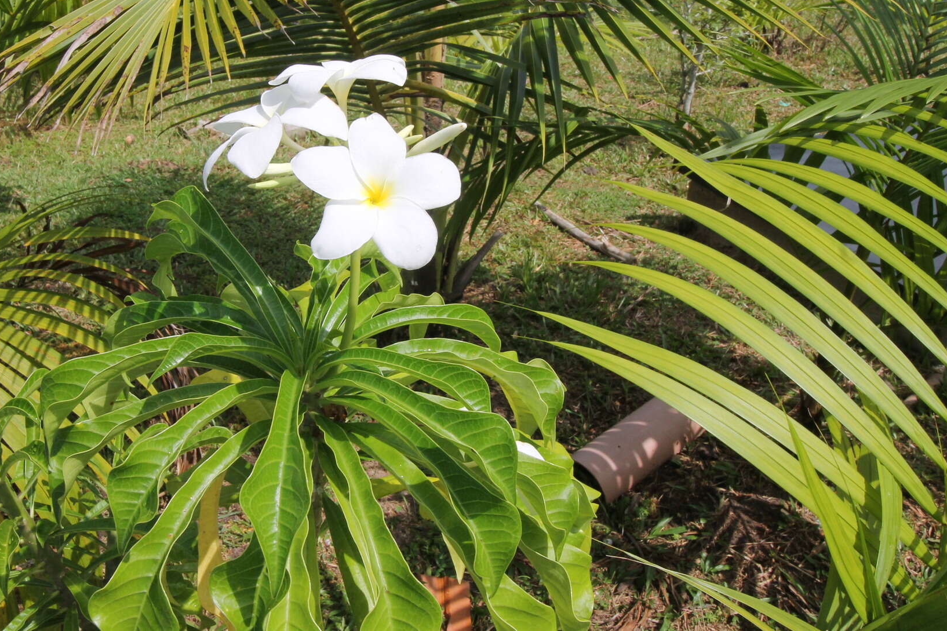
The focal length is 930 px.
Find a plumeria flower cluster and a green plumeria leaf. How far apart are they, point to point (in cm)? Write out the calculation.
Plumeria flower cluster: at (350, 168), depth ≈ 56.0 cm
Green plumeria leaf: at (279, 483), depth ≈ 57.9 cm
Gap across the image ≈ 19.9 cm
Depth gap = 57.9 − 56.0 = 1.9 cm
Straight-line distance = √(gap across the image² + depth gap²) = √(19.9² + 1.9²) = 20.0 cm
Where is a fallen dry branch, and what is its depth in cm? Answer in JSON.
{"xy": [588, 236], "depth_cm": 193.7}
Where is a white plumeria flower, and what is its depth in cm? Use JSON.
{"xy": [378, 193], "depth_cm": 56.5}
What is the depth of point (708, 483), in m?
1.24
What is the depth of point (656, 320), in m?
1.62
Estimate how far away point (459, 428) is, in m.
0.59
